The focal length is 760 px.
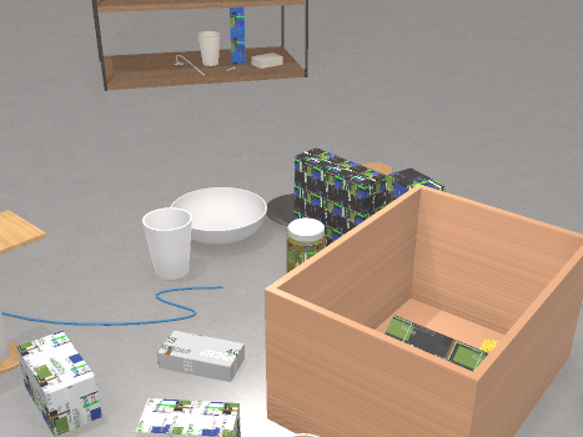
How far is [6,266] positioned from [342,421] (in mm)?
773

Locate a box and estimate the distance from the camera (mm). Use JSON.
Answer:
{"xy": [201, 356], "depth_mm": 1155}

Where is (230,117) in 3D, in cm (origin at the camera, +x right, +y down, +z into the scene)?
(-16.8, -27.7, 213.9)

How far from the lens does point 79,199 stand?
5.549 ft

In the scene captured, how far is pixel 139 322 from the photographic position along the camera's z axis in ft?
4.19

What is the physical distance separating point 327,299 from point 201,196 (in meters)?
0.59

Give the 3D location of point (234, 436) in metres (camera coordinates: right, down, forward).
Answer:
(-0.073, 0.279, 0.970)

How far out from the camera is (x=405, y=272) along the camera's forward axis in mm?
1290

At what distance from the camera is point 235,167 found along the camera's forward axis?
1842 mm

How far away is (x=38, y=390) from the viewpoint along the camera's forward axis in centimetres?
105.3

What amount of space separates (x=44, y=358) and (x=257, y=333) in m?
0.34

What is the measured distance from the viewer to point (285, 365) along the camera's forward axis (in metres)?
1.01

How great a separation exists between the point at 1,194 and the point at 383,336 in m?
1.13

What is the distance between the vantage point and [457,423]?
0.85 m

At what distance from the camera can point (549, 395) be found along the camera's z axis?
1115mm
